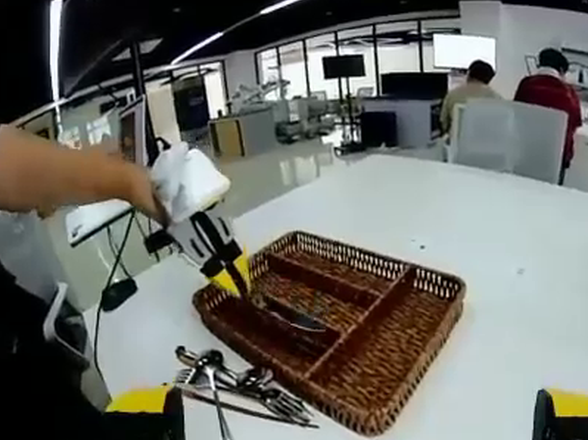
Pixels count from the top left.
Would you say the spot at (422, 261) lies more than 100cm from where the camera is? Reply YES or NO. NO
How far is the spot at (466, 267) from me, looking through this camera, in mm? 495mm
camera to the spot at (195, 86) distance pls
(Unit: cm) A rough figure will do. 635cm
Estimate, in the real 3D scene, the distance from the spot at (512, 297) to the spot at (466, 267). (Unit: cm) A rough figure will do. 11cm
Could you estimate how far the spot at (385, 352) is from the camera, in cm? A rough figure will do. 36cm
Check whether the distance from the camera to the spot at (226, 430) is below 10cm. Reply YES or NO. NO
